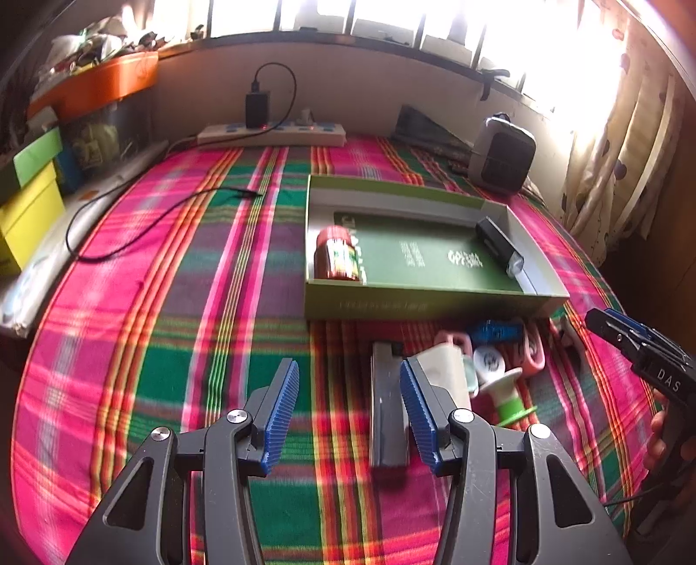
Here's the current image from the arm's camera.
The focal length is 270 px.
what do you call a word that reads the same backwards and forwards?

a palindrome

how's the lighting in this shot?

the window at the back is blown out and very bright, while the edges of the room are quite dark.

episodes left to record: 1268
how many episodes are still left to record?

1268 episodes

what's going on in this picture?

dark gripper jaws with blue pads reach over a table with a bright plaid cloth, where an open box and a few small items sit in front of a sunny window.

Report the depth value at the point at (x=444, y=370). Give it in meters. Number only.

0.129

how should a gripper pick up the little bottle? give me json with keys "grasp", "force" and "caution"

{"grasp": "close the jaws around the sides of the body, below the cap", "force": "gentle but firm", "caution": "lift straight up so it clears the rim around it"}

ok so the shallow green box at (x=435, y=302) and the grey flat bar at (x=387, y=413), which one is further away from the camera in this shot

shallow green box

What distance separates point (x=557, y=361) from the camera, in meters? Number only.

0.182

